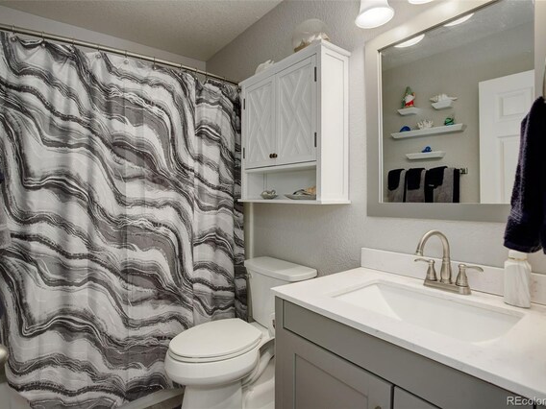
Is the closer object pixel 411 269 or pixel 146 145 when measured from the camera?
pixel 411 269

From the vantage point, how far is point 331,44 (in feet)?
4.52

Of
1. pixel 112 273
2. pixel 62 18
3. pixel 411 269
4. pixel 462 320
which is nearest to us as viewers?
pixel 462 320

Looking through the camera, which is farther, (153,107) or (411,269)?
(153,107)

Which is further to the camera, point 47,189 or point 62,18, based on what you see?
point 62,18

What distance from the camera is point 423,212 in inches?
47.3

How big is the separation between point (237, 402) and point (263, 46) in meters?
2.22

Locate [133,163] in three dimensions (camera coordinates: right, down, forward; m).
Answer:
(-0.81, -0.23, 1.61)

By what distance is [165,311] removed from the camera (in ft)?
5.66

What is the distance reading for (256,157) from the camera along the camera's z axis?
1797mm

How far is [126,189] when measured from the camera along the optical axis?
5.20 feet

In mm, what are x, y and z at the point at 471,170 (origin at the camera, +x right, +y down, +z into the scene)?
(734, -127, 1090)

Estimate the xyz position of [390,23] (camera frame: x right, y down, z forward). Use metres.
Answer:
(0.53, -0.82, 1.31)

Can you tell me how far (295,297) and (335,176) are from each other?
673 millimetres

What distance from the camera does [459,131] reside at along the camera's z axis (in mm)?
1119

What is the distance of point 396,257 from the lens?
1.27 m

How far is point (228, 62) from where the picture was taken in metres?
2.42

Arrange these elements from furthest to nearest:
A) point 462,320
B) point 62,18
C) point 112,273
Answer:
point 62,18, point 112,273, point 462,320

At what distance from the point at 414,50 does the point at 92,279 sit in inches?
75.9

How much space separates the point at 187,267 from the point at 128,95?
3.54ft

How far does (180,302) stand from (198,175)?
2.71 ft

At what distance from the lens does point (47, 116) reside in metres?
1.39

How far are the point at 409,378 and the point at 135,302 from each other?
147cm
